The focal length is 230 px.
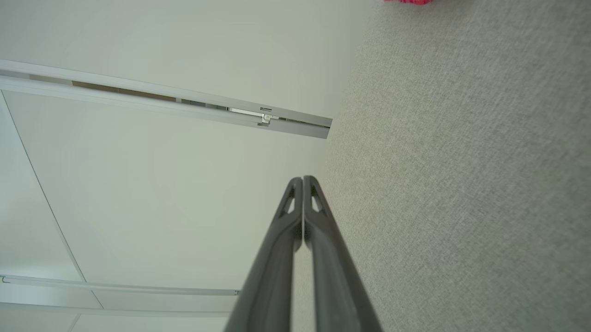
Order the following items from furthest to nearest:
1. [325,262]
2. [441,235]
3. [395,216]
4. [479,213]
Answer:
[395,216] → [441,235] → [479,213] → [325,262]

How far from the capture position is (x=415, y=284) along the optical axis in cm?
17.5

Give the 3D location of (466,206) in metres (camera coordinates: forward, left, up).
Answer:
(0.147, -0.112, -0.027)

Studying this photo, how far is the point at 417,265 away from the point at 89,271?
1425mm

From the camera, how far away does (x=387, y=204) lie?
0.219 metres

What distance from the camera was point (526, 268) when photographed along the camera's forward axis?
112mm

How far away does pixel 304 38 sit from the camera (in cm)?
63.4

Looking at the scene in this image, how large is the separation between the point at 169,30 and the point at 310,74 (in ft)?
1.306

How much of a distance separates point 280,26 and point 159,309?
4.956ft

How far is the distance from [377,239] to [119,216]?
3.391 ft

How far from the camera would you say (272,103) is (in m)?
0.723

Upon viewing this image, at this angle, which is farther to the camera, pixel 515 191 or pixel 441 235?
pixel 441 235

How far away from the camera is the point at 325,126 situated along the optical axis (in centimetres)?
78.8

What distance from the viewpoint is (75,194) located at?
32.40 inches

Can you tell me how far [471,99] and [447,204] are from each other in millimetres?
74

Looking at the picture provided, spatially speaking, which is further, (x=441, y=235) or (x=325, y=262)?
(x=441, y=235)

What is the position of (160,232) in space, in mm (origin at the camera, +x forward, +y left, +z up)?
(954, 565, -284)

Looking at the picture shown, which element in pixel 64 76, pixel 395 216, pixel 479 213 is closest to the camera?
pixel 479 213

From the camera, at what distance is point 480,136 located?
5.65 inches

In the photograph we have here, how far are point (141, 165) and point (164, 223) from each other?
11.10 inches

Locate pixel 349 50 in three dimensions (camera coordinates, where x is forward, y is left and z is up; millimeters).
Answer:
(657, -158, 331)

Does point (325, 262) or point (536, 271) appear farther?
point (536, 271)

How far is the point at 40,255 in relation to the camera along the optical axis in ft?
3.039
